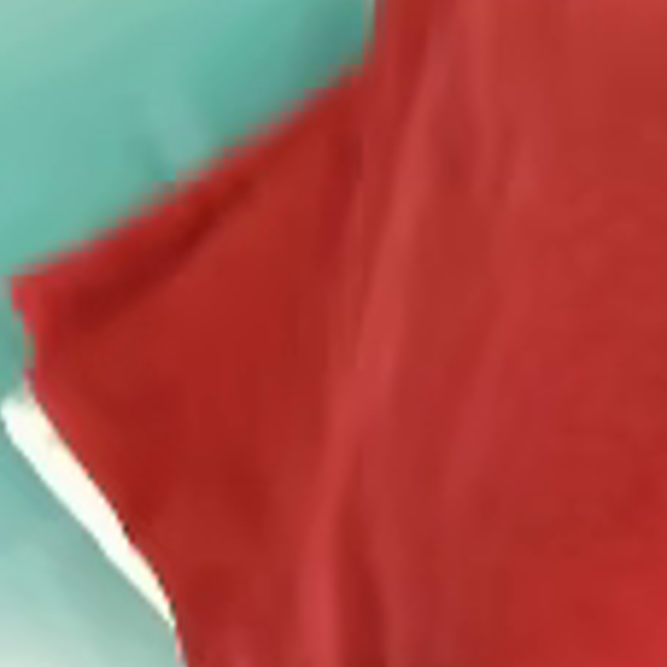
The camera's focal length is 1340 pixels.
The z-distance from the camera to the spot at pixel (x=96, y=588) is 0.443 m.
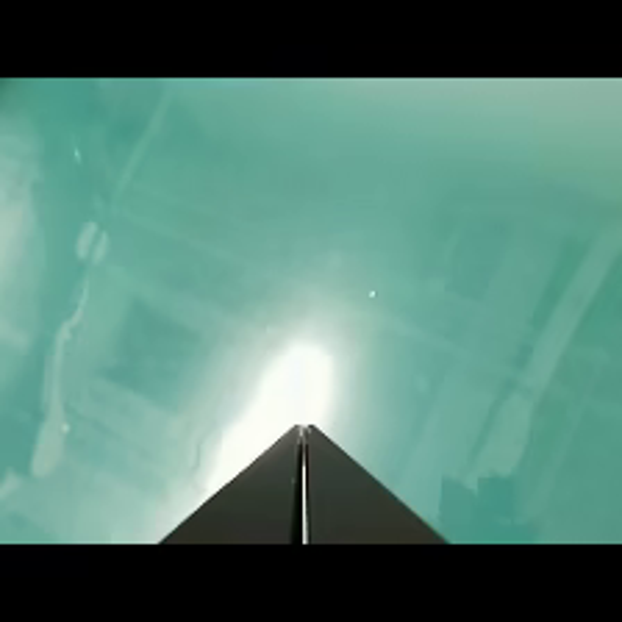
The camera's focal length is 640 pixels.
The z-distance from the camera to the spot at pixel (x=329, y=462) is 0.140 m.
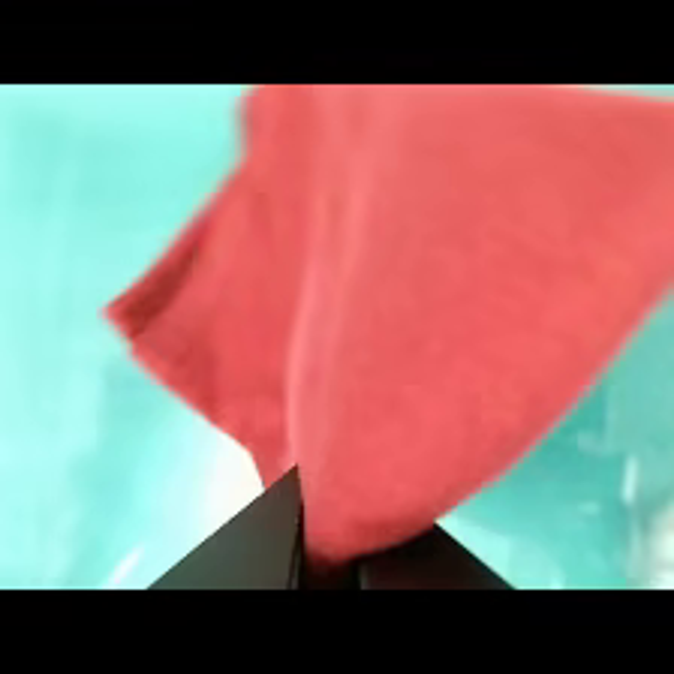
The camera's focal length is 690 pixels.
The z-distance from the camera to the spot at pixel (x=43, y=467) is 0.433 m.
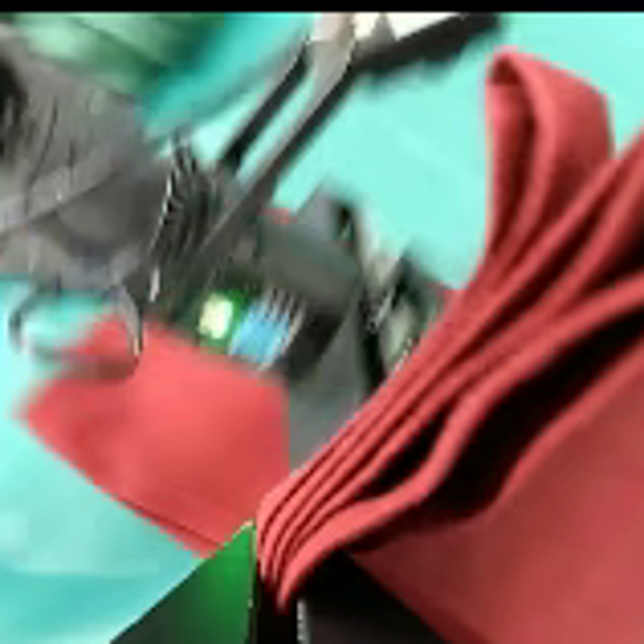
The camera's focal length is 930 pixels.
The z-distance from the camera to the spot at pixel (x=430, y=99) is 0.555 m.
